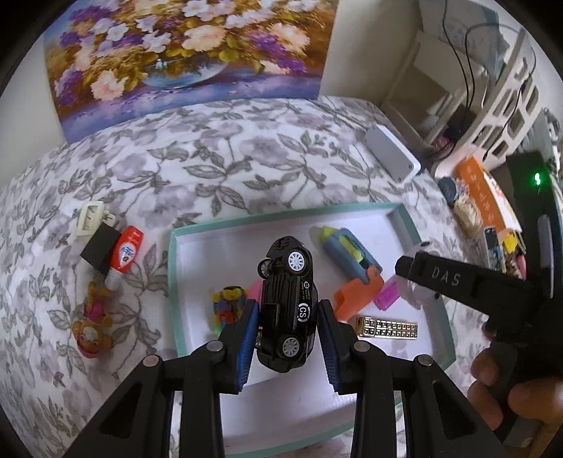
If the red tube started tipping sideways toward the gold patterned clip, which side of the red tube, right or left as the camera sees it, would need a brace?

right

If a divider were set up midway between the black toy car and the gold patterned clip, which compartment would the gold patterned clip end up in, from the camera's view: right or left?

right

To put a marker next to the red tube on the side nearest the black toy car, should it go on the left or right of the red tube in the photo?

right

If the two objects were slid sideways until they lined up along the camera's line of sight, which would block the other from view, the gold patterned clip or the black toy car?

the black toy car

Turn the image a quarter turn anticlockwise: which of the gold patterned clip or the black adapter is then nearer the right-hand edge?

the gold patterned clip

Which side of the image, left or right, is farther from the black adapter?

right

